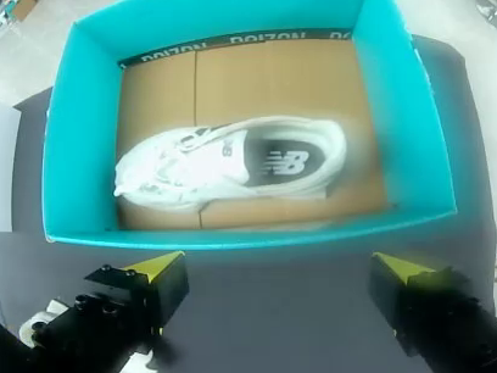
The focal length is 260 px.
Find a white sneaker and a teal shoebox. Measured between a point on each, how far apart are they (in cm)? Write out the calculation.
White sneaker: at (183, 170), depth ≈ 24.9 cm
Teal shoebox: at (327, 1), depth ≈ 28.6 cm
Difference in the image plane ≈ 27.1 cm
Depth difference = 28.6 − 24.9 = 3.7 cm
Distance = √(difference in the image plane² + depth difference²) = √(27.1² + 3.7²) = 27.4 cm
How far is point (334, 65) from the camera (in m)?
0.359
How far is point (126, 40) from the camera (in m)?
0.300
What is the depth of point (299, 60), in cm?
36.1
